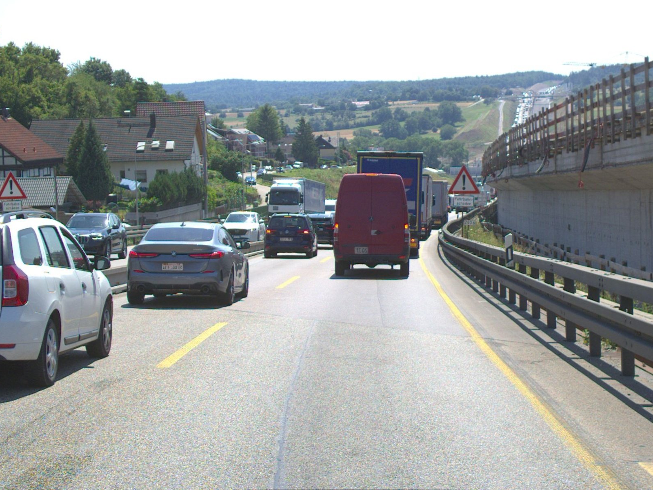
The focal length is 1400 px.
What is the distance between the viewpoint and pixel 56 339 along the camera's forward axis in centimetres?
1219

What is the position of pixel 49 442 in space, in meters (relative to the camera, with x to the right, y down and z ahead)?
(-1.87, 1.32, 9.43)

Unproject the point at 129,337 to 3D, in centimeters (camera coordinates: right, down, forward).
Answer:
(-245, 114, 1747)

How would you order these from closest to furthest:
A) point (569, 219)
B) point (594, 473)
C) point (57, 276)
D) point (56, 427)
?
point (594, 473) → point (56, 427) → point (57, 276) → point (569, 219)

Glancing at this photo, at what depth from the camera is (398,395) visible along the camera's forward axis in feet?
39.4

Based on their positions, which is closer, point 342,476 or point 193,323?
point 342,476

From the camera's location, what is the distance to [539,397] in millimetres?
12028

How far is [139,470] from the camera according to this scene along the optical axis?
27.7 feet

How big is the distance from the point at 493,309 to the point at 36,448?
15347 mm

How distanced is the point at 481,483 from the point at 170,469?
6.16ft

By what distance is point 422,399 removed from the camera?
38.8 ft

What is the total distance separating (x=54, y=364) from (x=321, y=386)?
2.38 metres

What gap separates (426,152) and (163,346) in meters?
38.4

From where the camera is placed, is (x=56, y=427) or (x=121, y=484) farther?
(x=56, y=427)

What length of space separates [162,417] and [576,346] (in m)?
7.82

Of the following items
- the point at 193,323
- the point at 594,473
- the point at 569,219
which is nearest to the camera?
the point at 594,473

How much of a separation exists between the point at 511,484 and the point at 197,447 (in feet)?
7.45

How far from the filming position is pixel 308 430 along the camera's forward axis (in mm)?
9968

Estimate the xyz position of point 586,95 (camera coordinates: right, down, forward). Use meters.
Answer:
(7.82, -4.45, 41.99)

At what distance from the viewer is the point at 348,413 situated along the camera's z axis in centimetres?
1088

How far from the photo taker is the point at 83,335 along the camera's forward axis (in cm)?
1333

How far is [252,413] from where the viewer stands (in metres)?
10.9

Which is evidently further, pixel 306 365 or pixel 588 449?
pixel 306 365
